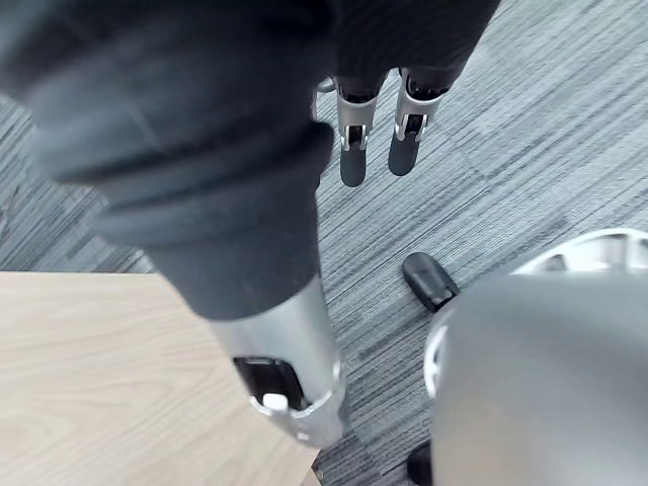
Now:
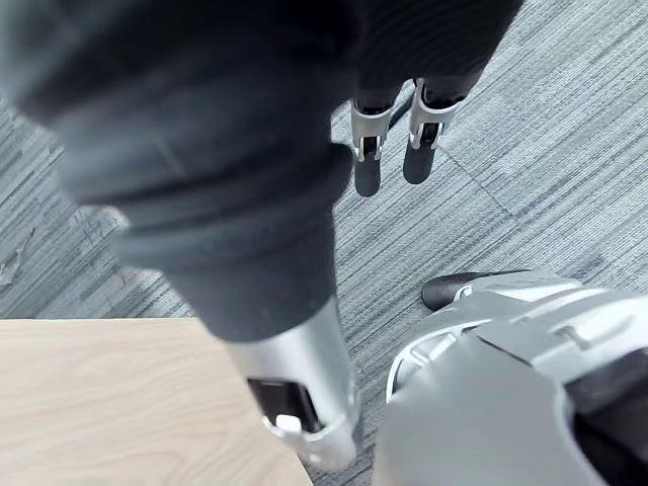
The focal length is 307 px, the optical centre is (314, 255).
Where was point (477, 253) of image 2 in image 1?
[447, 214]
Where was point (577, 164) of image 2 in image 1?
[553, 124]
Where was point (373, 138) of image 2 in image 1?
moved
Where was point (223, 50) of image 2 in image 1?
on the gripper
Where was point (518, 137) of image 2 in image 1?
[498, 93]
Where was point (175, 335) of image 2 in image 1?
[153, 291]
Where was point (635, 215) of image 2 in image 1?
[603, 177]
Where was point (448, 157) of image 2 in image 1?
hidden
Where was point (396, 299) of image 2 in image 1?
[367, 258]
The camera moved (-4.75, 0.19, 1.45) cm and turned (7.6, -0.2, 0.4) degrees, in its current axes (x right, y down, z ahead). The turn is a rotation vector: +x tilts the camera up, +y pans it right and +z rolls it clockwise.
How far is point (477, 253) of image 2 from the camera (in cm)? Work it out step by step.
Same point in image 1: (447, 214)
Lens distortion: small
Corrected for the turn = (447, 214) rotated by (-7.6, 0.2, -0.4) degrees = (447, 254)
Disparity in x = 447 - 477 = -30 px
Pixels from centre = 447 - 314 = 133 px
Depth = (focal length * move right - pixels from centre * move ahead) / disparity = (307 * (-4.75) - 133 * 1.45) / (-30) = (-1458.25 - 192.85) / (-30) = -1651.1 / (-30) = 55.0 cm
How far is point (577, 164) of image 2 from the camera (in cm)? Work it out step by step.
Same point in image 1: (553, 124)
Lens distortion: small
Corrected for the turn = (553, 124) rotated by (-7.6, 0.2, -0.4) degrees = (543, 168)
Disparity in x = 543 - 577 = -34 px
Pixels from centre = 543 - 314 = 229 px
Depth = (focal length * move right - pixels from centre * move ahead) / disparity = (307 * (-4.75) - 229 * 1.45) / (-34) = (-1458.25 - 332.05) / (-34) = -1790.3 / (-34) = 52.7 cm
